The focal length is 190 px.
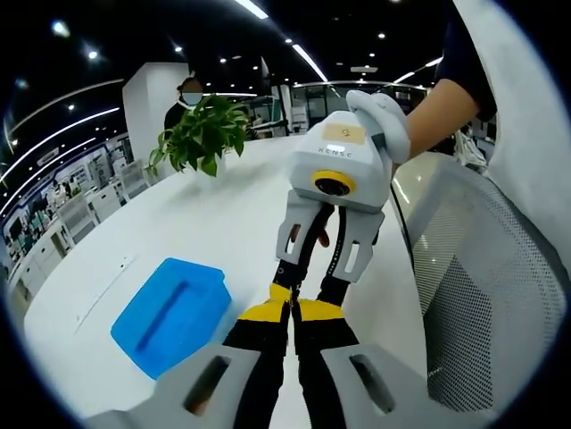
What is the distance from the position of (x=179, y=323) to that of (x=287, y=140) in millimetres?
1479

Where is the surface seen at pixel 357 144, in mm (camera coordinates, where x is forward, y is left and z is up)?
(96, -38, 40)

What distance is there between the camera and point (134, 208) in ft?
2.145

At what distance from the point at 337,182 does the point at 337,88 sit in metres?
6.038

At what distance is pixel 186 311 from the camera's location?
0.728 feet

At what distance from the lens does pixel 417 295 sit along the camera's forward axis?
0.652 ft

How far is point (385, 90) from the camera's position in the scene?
4233 millimetres

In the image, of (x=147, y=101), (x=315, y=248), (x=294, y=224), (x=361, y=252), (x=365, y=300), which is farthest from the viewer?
(x=147, y=101)

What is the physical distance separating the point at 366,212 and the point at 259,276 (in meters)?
0.199

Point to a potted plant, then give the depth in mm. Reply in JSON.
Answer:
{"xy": [203, 134], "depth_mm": 512}

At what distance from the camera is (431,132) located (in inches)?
6.27

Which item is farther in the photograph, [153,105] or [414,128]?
[153,105]

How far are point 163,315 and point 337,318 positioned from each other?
10.76 inches

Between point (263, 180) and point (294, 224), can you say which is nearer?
point (294, 224)

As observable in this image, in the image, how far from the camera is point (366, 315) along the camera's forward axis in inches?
7.69

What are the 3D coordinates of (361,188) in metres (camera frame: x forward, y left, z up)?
(0.111, -0.045, 0.017)

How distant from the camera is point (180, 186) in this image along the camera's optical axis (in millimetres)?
785

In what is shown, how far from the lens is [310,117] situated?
5210 mm
